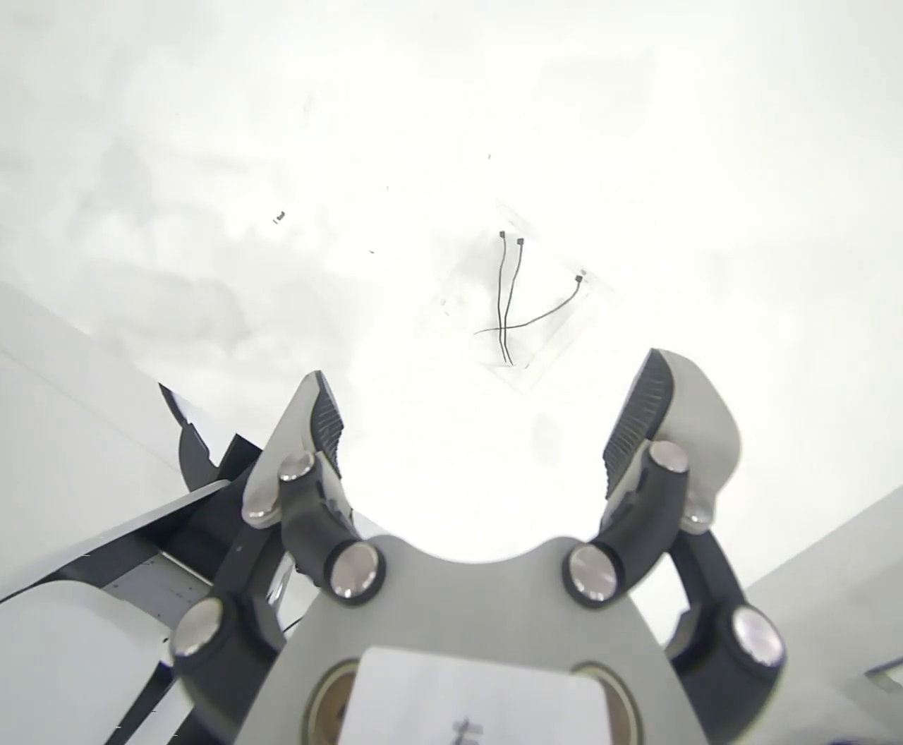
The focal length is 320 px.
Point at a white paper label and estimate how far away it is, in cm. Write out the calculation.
Position in the image: (405, 697)
Opposite edges: (351, 695), (604, 695)
Size in the image = 604 - 351 = 253 px
Actual size ≈ 3.7 cm
Depth = focal length × actual size / size in the image = 320 × 3.7 / 253 = 4.7 cm
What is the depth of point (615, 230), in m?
0.221
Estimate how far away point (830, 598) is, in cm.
104.7
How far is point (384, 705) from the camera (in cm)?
4.5
